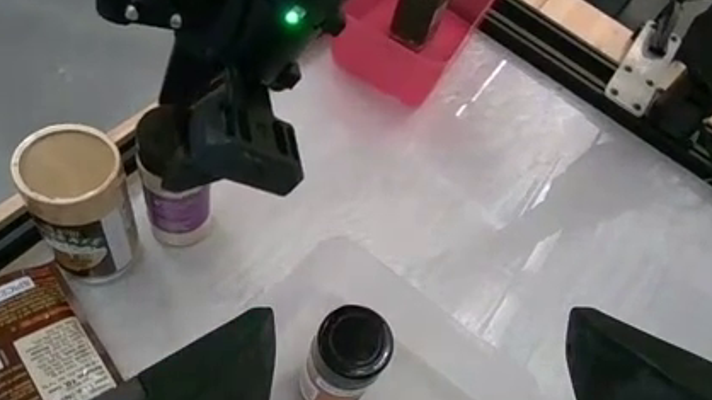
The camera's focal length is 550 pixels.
What distance is the surface at (36,325) from the camera at? Measure in metres. Answer: 0.366
how much deeper in the frame is the surface at (273,34) than the surface at (624,344)
Measure in metres. Answer: 0.196
Compute the depth of the black-capped jar at (344,360) in camera coordinates. Measure in metres. Answer: 0.300
Which of the surface at (639,349) and the surface at (423,7) is at the front, depth-wise? Answer: surface at (639,349)
If I'm looking through this camera, how far away is the surface at (213,223)? Measure in metres. Answer: 0.455
